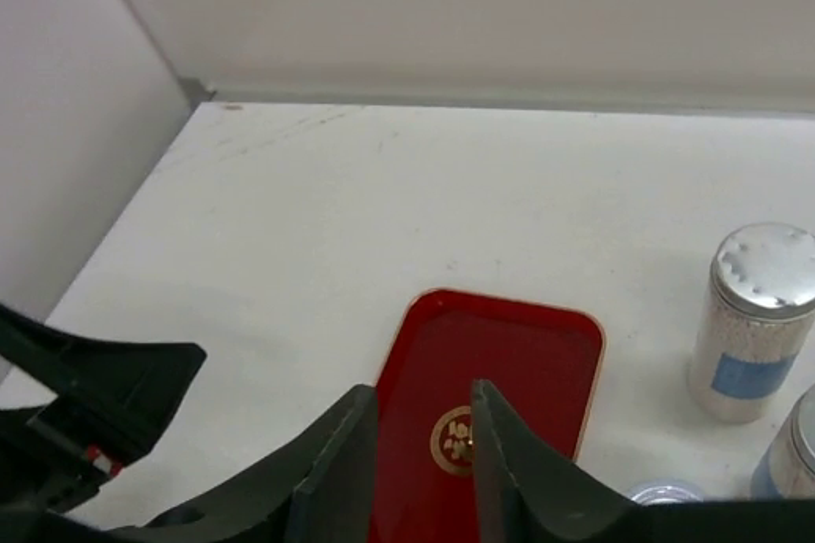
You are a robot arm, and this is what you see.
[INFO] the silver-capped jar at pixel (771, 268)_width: 5.9 centimetres.
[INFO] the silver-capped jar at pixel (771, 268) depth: 32.3 centimetres.
